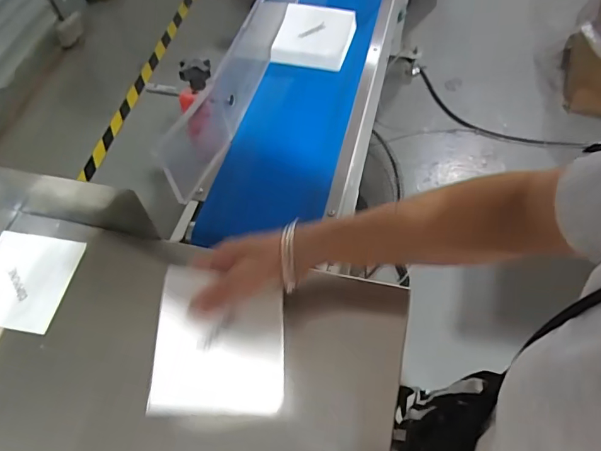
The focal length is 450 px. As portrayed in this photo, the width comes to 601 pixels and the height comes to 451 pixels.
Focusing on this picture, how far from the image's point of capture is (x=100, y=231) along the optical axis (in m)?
0.58

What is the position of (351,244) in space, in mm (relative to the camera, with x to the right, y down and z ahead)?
(50, 18, 435)

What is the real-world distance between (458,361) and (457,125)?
0.98m

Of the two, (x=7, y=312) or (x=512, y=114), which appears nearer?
(x=7, y=312)

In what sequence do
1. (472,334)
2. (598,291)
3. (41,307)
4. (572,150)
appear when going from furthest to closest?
(572,150)
(472,334)
(41,307)
(598,291)

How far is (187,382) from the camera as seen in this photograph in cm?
41.0

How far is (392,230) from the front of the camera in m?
0.42

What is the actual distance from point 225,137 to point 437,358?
3.134ft

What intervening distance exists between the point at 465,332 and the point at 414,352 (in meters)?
0.15

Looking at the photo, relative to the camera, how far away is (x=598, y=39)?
5.115ft

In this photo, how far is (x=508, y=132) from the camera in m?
1.78

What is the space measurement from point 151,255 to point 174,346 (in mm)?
236

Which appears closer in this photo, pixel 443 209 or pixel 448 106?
pixel 443 209

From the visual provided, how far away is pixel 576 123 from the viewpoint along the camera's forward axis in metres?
1.80

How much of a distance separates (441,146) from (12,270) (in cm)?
154.4

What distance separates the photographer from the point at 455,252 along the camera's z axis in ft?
1.40

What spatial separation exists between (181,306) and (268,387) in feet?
0.37

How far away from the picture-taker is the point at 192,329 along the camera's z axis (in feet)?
1.36

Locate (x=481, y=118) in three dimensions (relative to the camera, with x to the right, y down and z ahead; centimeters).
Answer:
(73.3, -43.2, 181.0)

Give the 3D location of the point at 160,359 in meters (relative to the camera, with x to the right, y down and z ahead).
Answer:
(-0.128, 0.123, 0.410)

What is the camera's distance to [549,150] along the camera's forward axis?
1.76 m

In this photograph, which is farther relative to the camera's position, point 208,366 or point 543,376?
point 208,366

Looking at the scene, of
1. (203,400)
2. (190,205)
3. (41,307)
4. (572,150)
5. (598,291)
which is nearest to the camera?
(598,291)
